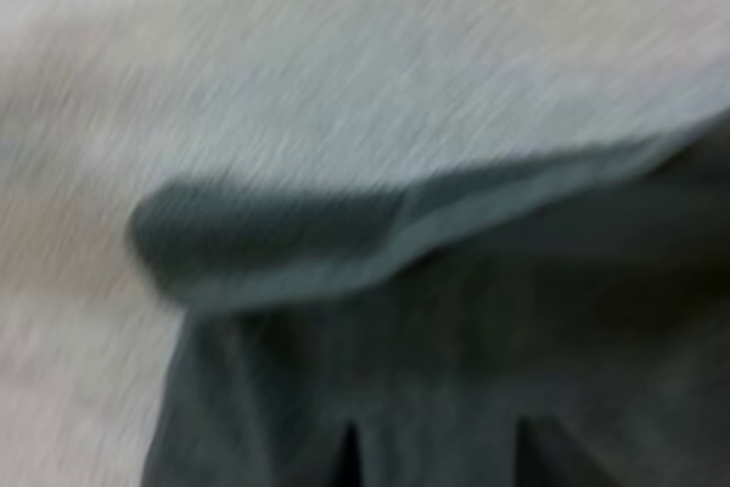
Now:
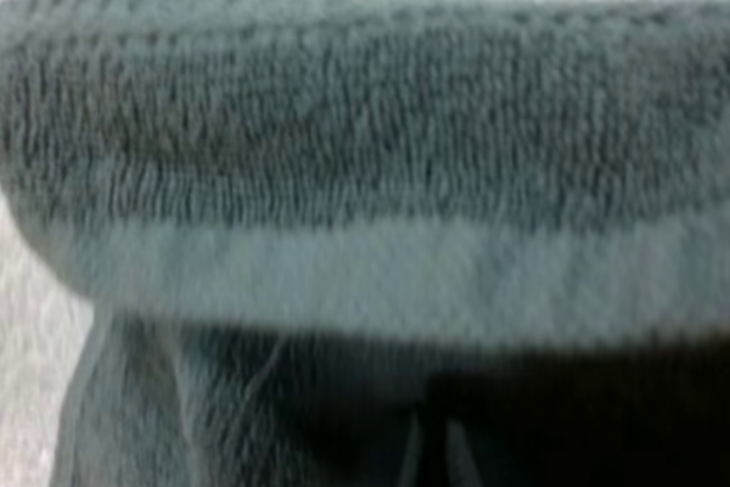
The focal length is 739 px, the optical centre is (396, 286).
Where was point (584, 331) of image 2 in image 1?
[400, 260]
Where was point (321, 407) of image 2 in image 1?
[302, 306]
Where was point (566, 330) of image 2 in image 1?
[394, 260]
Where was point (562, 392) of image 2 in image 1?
[395, 286]
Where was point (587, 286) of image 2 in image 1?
[399, 242]
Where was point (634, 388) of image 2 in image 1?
[421, 280]
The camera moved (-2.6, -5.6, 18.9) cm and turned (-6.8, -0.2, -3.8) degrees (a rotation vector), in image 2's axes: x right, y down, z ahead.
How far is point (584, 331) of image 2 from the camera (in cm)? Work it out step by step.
Same point in image 1: (400, 260)
Lens distortion: small
Corrected for the turn = (400, 260) rotated by (6.8, 0.2, 3.8) degrees = (407, 172)
Parallax in x = 407 - 584 = -177 px
Pixels from centre = 407 - 396 = 11 px
Depth = (focal length * move right - pixels from centre * move ahead) / parallax = (739 * (-2.6) - 11 * 18.9) / (-177) = (-1921.4 - 207.9) / (-177) = -2129.3 / (-177) = 12.0 cm
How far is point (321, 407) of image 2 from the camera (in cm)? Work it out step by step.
Same point in image 1: (302, 306)
Lens distortion: small
Corrected for the turn = (302, 306) rotated by (6.8, 0.2, 3.8) degrees = (306, 212)
Parallax in y = 212 - 407 = -195 px
Pixels from centre = 212 - 286 = -74 px
Depth = (focal length * move down - pixels from centre * move ahead) / parallax = (739 * (-5.6) - (-74) * 18.9) / (-195) = (-4138.4 - (-1398.6)) / (-195) = -2739.8 / (-195) = 14.1 cm
